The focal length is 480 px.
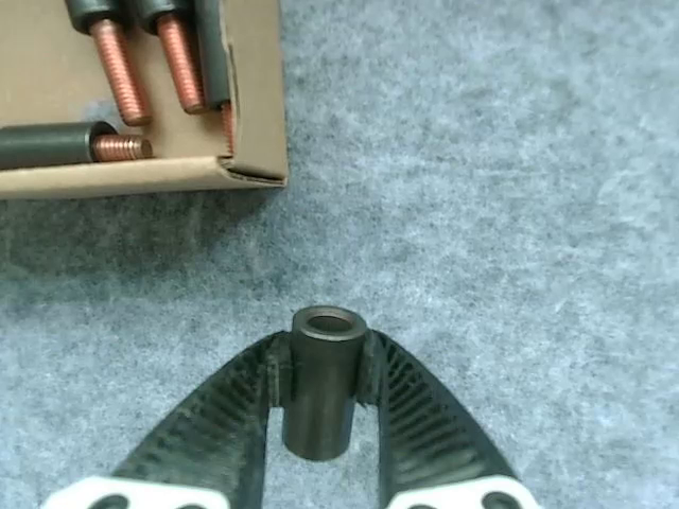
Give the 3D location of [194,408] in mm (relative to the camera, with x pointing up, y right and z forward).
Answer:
(-28, -28, 87)

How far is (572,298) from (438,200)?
5.0 cm

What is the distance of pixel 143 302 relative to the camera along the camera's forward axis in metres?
0.169

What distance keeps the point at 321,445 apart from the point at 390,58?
11.2 cm

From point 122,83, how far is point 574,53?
13.6 cm

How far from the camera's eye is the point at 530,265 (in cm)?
14.7

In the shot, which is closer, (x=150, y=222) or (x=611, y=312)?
(x=611, y=312)

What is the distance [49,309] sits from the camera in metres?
0.175

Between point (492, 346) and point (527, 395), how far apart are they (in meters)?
0.019

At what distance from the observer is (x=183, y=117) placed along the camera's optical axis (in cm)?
15.7

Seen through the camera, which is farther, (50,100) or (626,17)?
(50,100)

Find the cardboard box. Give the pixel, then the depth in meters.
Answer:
[137,176], 0.110 meters

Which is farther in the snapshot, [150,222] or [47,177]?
[150,222]

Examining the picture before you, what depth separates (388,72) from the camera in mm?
147

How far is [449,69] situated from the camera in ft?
0.474

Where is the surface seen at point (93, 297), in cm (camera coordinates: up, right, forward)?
(-1.5, -9.2, 17.1)

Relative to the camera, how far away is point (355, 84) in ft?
0.490

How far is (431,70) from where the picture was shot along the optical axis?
14.5 cm

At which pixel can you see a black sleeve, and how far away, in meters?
(324, 383), 0.107 meters
